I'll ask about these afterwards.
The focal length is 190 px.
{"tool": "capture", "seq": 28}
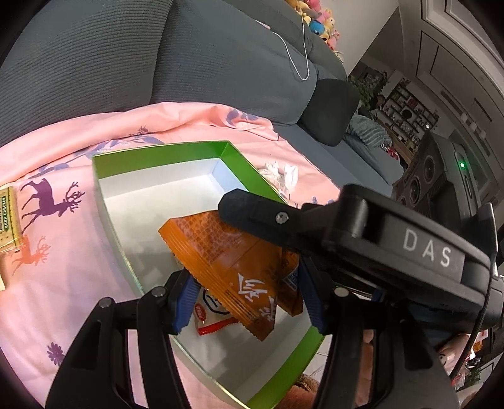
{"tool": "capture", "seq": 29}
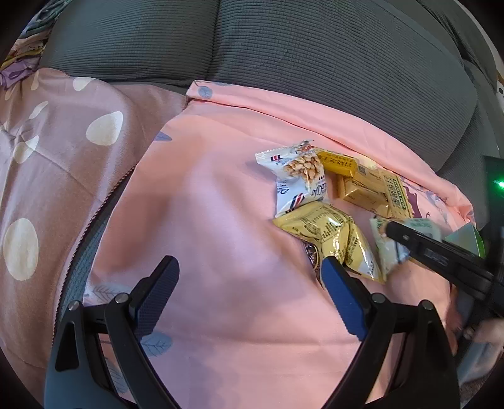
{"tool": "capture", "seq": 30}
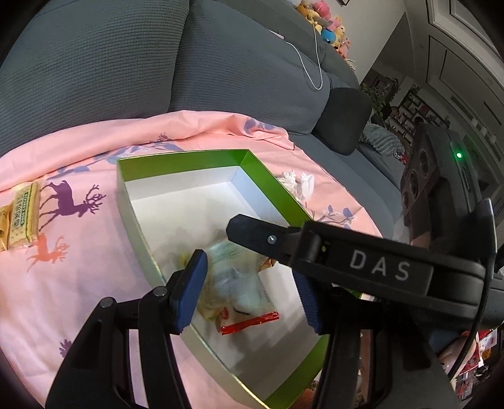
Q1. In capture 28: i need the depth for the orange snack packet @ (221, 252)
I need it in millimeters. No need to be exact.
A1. Around 98 millimetres

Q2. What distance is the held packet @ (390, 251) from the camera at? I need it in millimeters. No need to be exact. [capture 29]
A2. Around 144 millimetres

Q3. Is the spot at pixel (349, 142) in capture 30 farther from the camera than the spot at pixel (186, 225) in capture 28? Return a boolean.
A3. True

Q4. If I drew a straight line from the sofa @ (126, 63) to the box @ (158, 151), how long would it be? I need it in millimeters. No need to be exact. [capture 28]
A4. Around 237 millimetres

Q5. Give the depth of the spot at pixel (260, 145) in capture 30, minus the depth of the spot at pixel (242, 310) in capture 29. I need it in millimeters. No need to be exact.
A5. 368 millimetres

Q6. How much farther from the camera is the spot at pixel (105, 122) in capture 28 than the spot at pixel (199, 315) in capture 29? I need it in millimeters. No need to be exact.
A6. 111 millimetres

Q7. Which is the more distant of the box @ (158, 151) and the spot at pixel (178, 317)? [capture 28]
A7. The box @ (158, 151)

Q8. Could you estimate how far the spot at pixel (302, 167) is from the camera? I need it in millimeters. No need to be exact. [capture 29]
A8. Around 168 millimetres

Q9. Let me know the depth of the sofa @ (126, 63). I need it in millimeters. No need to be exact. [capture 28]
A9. Around 224 millimetres

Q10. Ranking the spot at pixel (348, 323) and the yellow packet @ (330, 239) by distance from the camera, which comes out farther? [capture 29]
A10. The yellow packet @ (330, 239)

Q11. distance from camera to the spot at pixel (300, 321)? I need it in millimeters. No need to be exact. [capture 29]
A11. Around 132 millimetres

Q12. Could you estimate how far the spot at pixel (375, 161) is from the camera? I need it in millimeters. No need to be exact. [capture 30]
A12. Around 1011 millimetres

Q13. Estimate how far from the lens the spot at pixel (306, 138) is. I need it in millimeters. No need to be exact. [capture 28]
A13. Around 762 millimetres

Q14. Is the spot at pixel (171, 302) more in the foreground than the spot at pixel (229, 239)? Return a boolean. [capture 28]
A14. True

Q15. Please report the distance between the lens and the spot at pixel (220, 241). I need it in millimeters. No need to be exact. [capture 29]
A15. Around 159 millimetres

